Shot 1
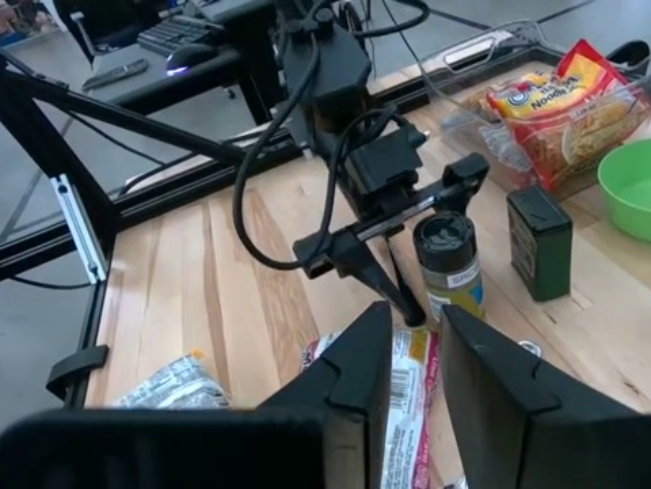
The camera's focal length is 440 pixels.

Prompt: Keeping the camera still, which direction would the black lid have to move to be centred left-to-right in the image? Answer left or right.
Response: Left.

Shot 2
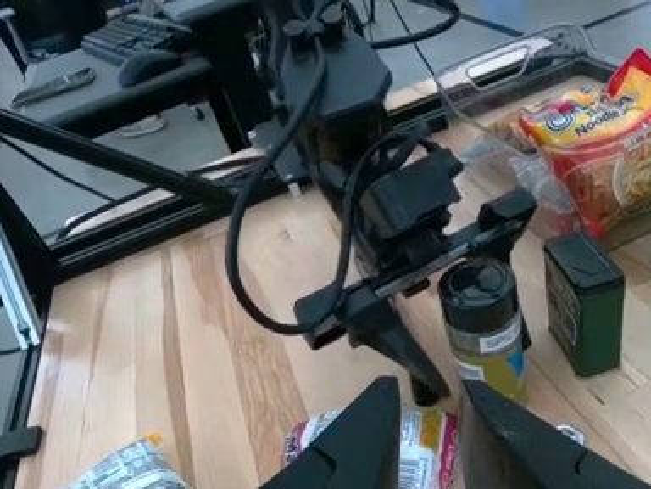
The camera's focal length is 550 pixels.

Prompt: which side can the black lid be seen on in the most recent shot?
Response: Right.

